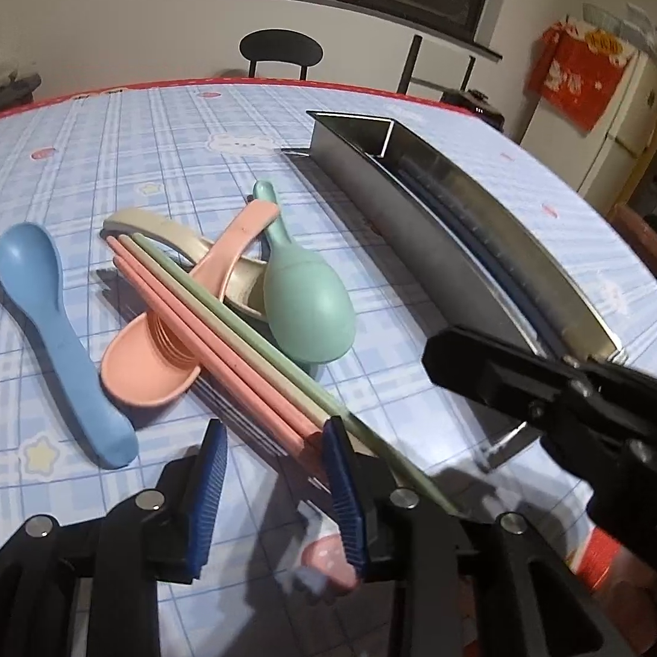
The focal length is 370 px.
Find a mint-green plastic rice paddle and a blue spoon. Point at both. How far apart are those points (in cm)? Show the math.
Mint-green plastic rice paddle: at (311, 316), depth ≈ 14.8 cm
Blue spoon: at (26, 256), depth ≈ 16.4 cm
Offset in the image plane ≈ 15.2 cm
Depth offset = 16.4 − 14.8 = 1.6 cm
Straight-line distance = √(offset in the image plane² + depth offset²) = √(15.2² + 1.6²) = 15.3 cm
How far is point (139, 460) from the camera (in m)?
0.13
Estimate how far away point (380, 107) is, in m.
0.45
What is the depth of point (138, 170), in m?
0.25
